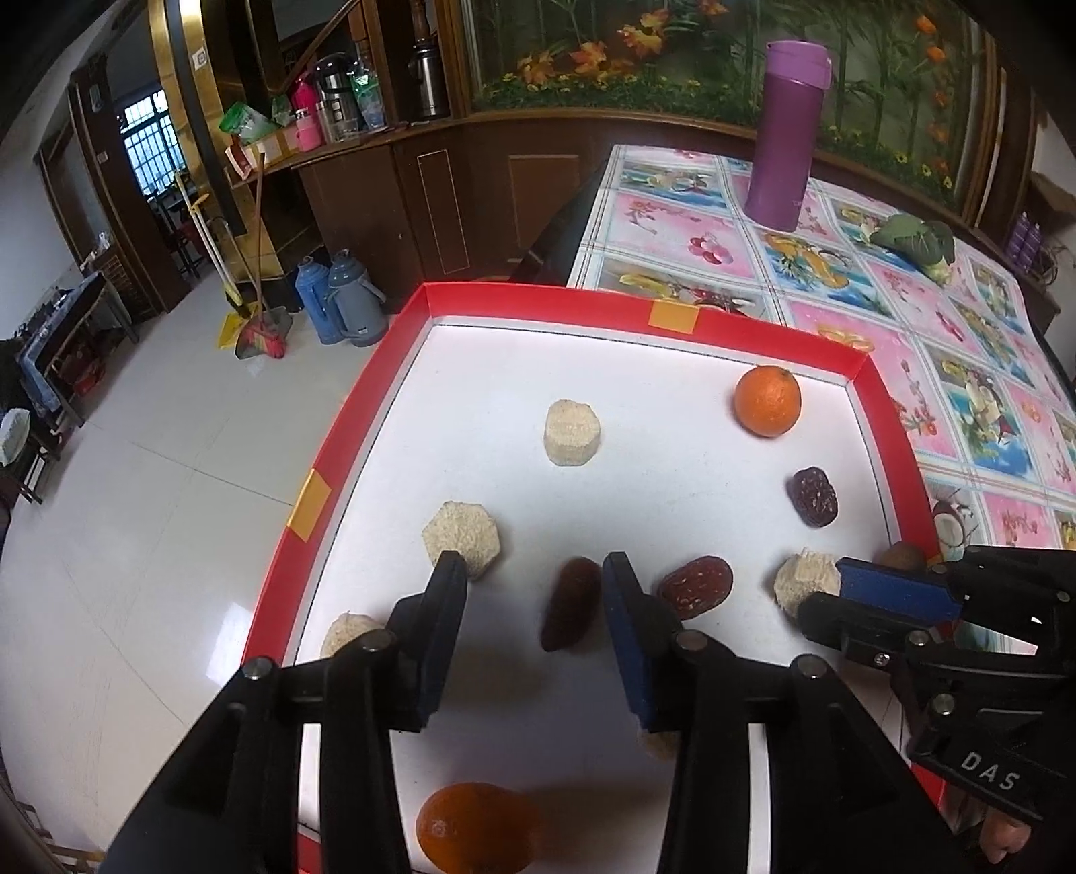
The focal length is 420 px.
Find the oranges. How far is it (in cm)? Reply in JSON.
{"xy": [767, 402], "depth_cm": 15.8}
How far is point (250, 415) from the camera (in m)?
1.332
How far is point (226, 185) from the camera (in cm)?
112.1
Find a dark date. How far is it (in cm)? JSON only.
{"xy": [572, 602], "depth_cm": 13.1}
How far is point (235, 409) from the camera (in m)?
1.365
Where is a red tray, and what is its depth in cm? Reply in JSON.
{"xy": [404, 323], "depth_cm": 19.4}
